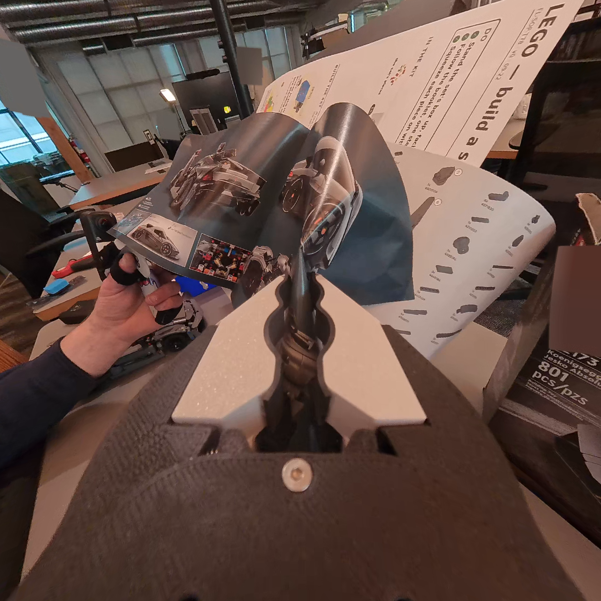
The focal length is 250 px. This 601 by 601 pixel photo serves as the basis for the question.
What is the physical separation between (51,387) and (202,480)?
18.88 inches

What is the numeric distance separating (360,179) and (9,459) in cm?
58.6

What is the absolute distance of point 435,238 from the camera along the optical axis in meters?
0.169

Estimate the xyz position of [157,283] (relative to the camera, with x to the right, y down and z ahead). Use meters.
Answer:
(-0.212, -0.025, 0.373)

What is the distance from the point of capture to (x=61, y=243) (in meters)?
1.080

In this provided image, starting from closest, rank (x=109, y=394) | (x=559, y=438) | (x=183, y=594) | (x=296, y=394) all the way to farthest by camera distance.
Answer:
(x=183, y=594), (x=296, y=394), (x=559, y=438), (x=109, y=394)

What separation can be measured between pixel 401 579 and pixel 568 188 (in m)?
1.153

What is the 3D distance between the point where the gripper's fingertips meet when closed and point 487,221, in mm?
124

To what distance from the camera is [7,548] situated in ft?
0.973

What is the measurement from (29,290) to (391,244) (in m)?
1.585

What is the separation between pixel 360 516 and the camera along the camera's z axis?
0.044m

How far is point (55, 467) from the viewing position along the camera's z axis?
1.238 ft

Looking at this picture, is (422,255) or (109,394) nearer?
(422,255)

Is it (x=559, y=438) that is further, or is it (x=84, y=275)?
(x=84, y=275)

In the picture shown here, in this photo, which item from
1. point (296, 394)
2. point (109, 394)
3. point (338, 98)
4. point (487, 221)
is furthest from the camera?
point (109, 394)

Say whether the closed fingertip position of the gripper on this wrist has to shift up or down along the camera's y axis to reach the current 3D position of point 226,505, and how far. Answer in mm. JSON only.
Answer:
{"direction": "down", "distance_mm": 52}

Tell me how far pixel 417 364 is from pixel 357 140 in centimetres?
13.5

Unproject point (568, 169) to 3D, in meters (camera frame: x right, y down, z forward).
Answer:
(0.808, -0.395, 0.760)

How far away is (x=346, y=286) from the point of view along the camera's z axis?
167 mm

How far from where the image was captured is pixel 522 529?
46mm

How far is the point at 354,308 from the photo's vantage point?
10.4 cm

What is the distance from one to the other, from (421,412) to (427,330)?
0.133m

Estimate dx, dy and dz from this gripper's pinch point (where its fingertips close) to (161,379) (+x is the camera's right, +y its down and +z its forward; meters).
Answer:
(-0.041, 0.038, -0.080)

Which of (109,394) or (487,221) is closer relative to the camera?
(487,221)

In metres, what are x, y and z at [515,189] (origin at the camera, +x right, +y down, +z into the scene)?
(0.131, -0.067, 0.154)

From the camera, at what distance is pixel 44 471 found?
37.5cm

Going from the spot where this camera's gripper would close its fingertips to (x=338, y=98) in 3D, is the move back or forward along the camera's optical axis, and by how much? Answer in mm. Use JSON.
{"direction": "forward", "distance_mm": 110}
